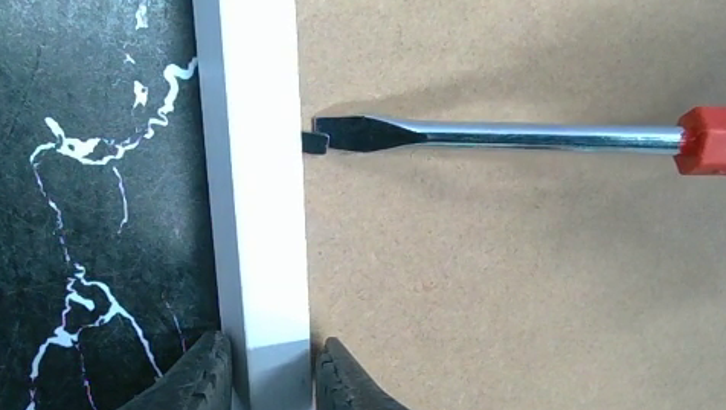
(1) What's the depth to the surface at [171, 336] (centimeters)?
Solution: 13.8 centimeters
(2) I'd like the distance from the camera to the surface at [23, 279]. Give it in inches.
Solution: 4.7 inches
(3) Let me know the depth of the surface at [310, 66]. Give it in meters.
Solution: 0.135 meters
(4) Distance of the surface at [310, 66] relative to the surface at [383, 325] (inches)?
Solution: 2.5 inches
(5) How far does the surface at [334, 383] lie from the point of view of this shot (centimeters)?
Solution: 11.0 centimeters
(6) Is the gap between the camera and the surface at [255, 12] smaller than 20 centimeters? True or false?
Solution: true
